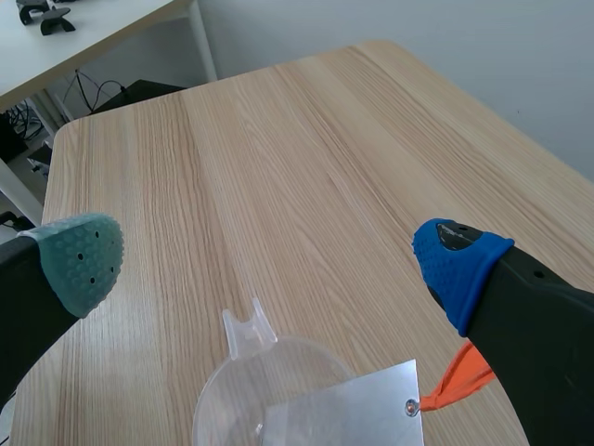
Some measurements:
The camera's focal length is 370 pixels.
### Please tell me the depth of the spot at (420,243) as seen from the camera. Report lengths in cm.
10.9 cm.

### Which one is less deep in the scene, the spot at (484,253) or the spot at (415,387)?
The spot at (484,253).

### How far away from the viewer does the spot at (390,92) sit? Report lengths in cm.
54.5 cm.

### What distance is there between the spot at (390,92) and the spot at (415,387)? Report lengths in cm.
43.5 cm.

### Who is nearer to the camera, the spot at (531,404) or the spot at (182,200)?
The spot at (531,404).

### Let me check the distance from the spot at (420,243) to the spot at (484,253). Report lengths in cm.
2.5 cm.

